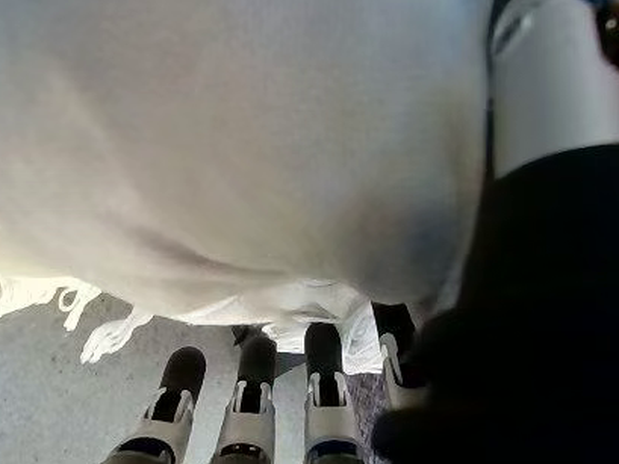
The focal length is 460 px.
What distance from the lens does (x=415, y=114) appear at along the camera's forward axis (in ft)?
0.299

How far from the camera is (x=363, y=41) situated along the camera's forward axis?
9.4 cm

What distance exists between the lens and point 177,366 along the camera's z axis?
0.123m

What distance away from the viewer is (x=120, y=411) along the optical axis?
1.286 feet

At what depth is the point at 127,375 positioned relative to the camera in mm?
392
